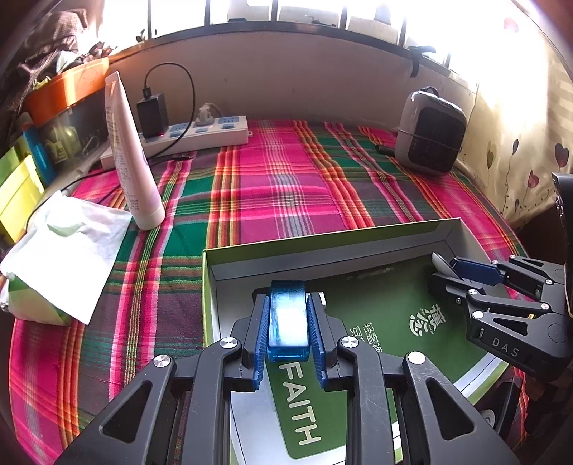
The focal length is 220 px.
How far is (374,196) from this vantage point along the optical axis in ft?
0.789

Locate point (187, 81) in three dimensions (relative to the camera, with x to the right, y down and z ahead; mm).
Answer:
(-209, -345, 340)

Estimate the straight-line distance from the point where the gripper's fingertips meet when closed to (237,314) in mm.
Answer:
36

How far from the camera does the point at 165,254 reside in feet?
0.545

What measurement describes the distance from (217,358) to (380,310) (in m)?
0.123

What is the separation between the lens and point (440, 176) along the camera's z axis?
31.2cm

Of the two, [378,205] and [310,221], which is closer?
[310,221]

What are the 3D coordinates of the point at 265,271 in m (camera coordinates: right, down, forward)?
(-0.015, 0.020, 0.156)

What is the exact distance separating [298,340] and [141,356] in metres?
0.109

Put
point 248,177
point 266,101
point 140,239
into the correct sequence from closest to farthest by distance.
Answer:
point 140,239 → point 248,177 → point 266,101

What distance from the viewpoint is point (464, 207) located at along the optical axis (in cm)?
25.9

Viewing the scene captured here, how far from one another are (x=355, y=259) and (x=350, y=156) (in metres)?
0.207

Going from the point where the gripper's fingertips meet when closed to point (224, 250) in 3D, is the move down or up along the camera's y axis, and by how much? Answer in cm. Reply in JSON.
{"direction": "up", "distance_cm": 3.0}

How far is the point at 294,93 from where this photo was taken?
1.268 feet

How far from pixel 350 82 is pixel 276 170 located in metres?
0.313

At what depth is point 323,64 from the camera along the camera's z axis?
33.7 centimetres

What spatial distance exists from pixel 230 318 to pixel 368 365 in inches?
3.92

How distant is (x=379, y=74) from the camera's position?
0.343 m

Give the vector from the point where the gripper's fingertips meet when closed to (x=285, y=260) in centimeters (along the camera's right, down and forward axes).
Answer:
(0.0, -2.2, 2.2)

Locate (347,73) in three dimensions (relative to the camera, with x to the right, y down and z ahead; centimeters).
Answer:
(13.0, -35.7, 34.9)

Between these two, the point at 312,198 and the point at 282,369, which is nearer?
the point at 282,369

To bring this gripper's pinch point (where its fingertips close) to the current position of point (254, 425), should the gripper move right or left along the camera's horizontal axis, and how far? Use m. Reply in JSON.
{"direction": "left", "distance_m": 0.018}

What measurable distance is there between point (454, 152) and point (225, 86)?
45.2cm

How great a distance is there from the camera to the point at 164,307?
0.138 metres

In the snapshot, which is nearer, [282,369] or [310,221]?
[282,369]

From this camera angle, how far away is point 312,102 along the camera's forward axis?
1.314ft

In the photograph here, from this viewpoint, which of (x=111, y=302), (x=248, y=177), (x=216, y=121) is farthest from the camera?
(x=216, y=121)
